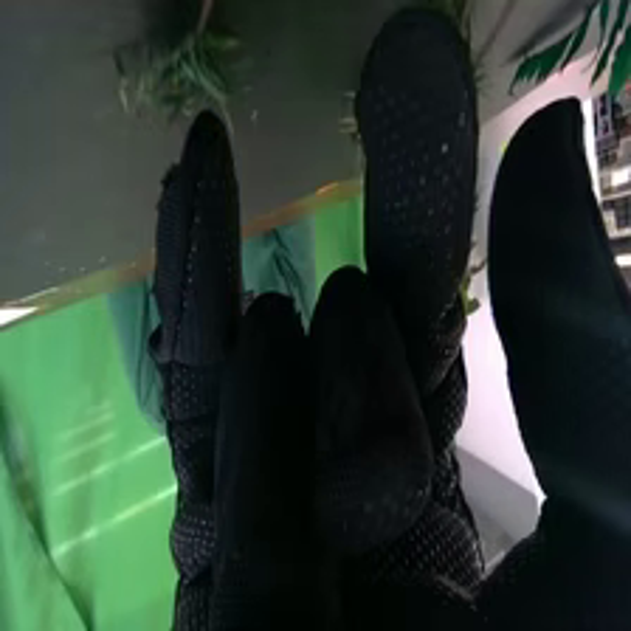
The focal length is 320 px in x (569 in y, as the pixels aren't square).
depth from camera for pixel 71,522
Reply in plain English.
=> Pixel 71,522 sits about 105.9 centimetres away.
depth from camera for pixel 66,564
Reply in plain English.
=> Pixel 66,564 sits about 105.1 centimetres away.
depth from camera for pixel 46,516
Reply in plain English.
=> Pixel 46,516 sits about 103.6 centimetres away.
